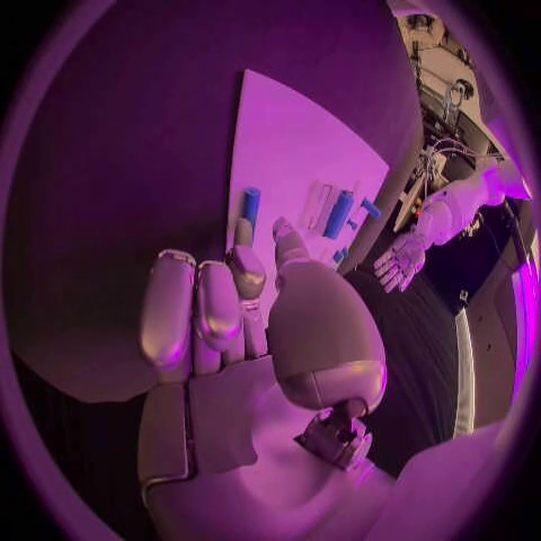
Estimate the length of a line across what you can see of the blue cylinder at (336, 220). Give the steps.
True span ≈ 6.2 cm
Edges: (329, 236), (349, 192)
Apparent span = √((349 − 329)² + (236 − 192)²) = 48 px
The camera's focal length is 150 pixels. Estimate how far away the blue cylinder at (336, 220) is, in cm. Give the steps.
Distance from the camera = focal length × true span ÷ apparent span = 150 × 6.2 ÷ 48 = 19.4 cm
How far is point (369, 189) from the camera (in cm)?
27.9
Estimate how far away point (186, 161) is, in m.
0.09
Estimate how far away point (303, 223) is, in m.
0.21
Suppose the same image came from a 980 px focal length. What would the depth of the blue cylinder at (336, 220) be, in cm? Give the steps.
Distance from the camera = focal length × true span ÷ apparent span = 980 × 6.2 ÷ 48 = 126.6 cm
